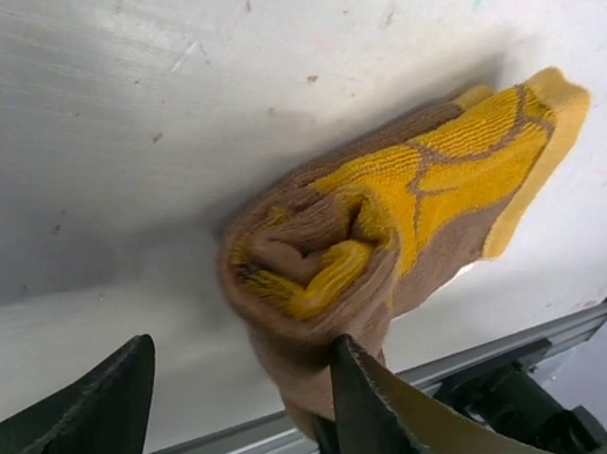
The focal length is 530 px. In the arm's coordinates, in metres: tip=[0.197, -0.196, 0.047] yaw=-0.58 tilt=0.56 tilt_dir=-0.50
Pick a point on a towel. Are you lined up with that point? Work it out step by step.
Towel: pixel (356, 235)
Spot straight below the gripper: (183, 253)
Gap right in the picture ≈ 0.044 m
Gap up in the picture ≈ 0.011 m
Picture right, in the arm's axes = (cos(yaw), sin(yaw)) = (cos(-0.58), sin(-0.58)) = (0.836, -0.548)
Picture up, in the arm's axes = (-sin(yaw), cos(yaw)) = (0.548, 0.836)
Move = gap right * picture right + gap up * picture up = 0.044 * (0.836, -0.548) + 0.011 * (0.548, 0.836) = (0.043, -0.015) m
New position = tip + move = (0.197, -0.196) + (0.043, -0.015) = (0.240, -0.211) m
Length of the move = sqrt(0.043^2 + (-0.015)^2) = 0.046 m
Lined up (within 0.02 m)? 0.046 >= 0.02, so no
